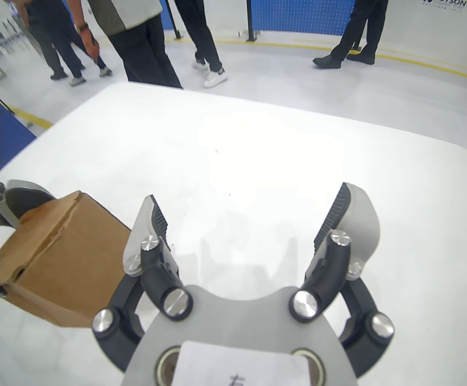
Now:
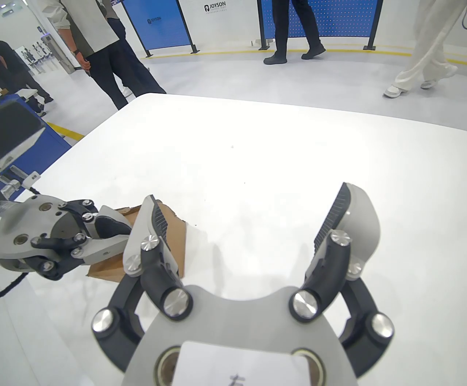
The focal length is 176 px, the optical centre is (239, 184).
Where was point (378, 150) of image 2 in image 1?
[373, 159]
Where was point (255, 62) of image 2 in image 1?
[243, 55]
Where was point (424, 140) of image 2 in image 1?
[418, 150]
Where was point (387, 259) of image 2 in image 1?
[385, 278]
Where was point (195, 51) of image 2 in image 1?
[178, 37]
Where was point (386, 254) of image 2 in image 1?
[384, 272]
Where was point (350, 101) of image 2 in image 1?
[334, 100]
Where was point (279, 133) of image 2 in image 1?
[271, 135]
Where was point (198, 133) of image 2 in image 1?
[183, 130]
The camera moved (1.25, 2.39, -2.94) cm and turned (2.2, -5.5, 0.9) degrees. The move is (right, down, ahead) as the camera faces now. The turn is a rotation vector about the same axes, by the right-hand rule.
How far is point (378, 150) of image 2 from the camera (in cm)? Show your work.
Same point in image 1: (373, 159)
Lens distortion: small
With the camera's turn undone = (373, 159) rotated by (-2.2, 5.5, -0.9) degrees = (401, 162)
Shift in x = 401 − 378 = 23 px
Pixels from centre = 401 − 239 = 162 px
Depth = (focal length × move right − pixels from centre × move ahead) / shift = (176 × 1.25 − 162 × (-2.94)) / 23 = (220 − (-476.28)) / 23 = 696.28 / 23 = 30.3 cm
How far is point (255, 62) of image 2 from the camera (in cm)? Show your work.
Same point in image 1: (243, 55)
Lens distortion: small
With the camera's turn undone = (243, 55) rotated by (-2.2, 5.5, -0.9) degrees = (258, 64)
Shift in x = 258 − 255 = 3 px, too small to triangulate
Depth by eye ≈ 239.1 cm
